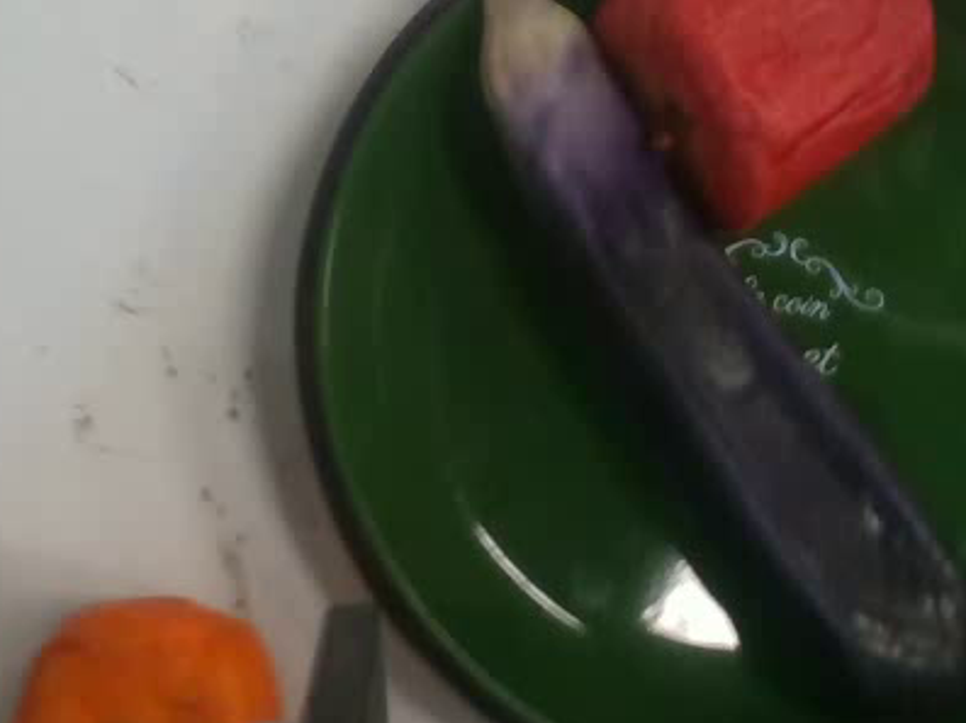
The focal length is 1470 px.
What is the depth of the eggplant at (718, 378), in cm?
33.6
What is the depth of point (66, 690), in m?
0.298
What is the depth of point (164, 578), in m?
0.346
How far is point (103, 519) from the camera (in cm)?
34.7
